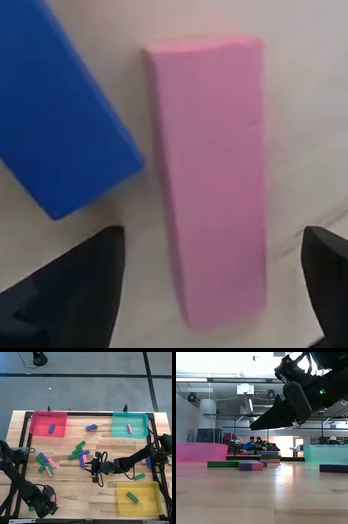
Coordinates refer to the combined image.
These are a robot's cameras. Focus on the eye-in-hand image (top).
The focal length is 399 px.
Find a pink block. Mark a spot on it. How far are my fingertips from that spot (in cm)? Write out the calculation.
Where the fingertips would meet: at (218, 246), depth ~ 11.0 cm
Pink block: at (210, 174), depth ~ 9.6 cm
Ahead = object depth - fingertip depth = 9.6 - 11.0 = -1.4 cm
Right of the fingertips ~ -0.3 cm
Down from the fingertips ~ -2.0 cm
Distance = sqrt(ahead**2 + right**2 + down**2) = sqrt((-1.4)**2 + (-0.3)**2 + (-2.0)**2) = 2.5 cm
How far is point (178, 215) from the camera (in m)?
0.099
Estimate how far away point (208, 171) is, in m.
0.096
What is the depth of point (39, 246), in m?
0.106
